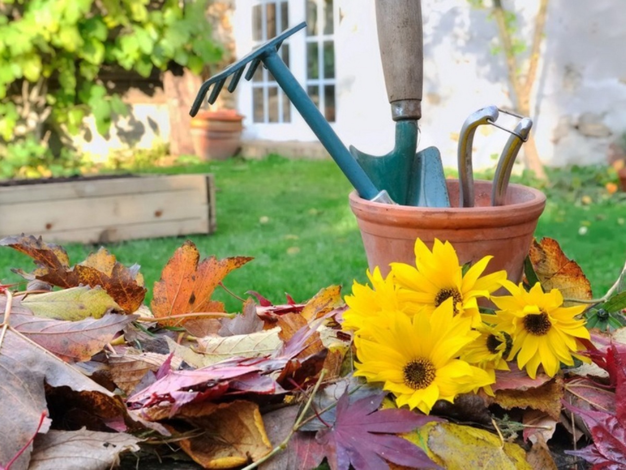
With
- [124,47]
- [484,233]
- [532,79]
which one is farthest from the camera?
[124,47]

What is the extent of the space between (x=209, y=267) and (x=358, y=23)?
5.92 meters

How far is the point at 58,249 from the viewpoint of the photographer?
2.35 feet

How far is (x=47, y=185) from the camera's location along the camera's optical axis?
10.8ft

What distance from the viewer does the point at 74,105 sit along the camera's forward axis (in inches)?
245

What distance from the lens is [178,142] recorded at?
6.87m

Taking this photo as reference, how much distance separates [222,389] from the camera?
1.66 feet

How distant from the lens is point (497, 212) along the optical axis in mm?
662

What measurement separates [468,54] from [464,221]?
17.6 feet

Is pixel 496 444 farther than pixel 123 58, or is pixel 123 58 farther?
pixel 123 58

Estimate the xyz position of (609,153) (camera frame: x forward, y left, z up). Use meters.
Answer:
(5.33, -2.05, 0.56)

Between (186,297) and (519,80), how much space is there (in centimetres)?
511

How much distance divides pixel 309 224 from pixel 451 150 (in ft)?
7.78

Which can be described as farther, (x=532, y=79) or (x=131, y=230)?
(x=532, y=79)

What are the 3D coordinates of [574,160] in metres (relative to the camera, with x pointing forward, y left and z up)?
(5.44, -1.84, 0.53)

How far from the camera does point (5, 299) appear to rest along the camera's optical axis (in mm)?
576

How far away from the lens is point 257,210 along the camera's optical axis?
432cm

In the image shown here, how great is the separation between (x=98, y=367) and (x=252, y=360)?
11 cm

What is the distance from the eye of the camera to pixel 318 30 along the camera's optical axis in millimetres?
6919

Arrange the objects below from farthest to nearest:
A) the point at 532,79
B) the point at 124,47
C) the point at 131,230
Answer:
the point at 124,47 → the point at 532,79 → the point at 131,230

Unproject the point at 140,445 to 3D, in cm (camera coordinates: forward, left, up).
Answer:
(52, 12, -14)

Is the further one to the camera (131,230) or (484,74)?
(484,74)

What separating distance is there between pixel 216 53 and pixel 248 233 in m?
3.26
